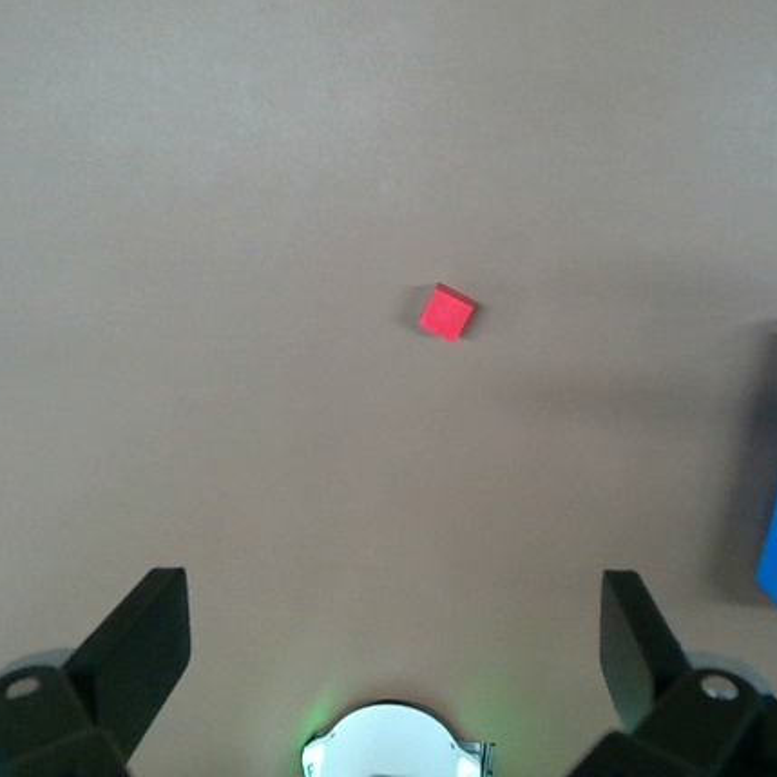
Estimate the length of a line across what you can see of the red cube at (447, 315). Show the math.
Real size ≈ 4.1 cm
Edge pixels: (437, 336), (458, 294)
Apparent size = √((458 − 437)² + (336 − 294)²) = 47 px
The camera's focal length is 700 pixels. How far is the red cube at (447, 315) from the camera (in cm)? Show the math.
Depth = focal length × real size / apparent size = 700 × 4.1 / 47 = 61.1 cm
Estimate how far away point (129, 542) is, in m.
0.71
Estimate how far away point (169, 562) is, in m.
0.71
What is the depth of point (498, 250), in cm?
61.9
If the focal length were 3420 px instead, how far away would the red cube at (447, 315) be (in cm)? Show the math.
Depth = focal length × real size / apparent size = 3420 × 4.1 / 47 = 298.3 cm
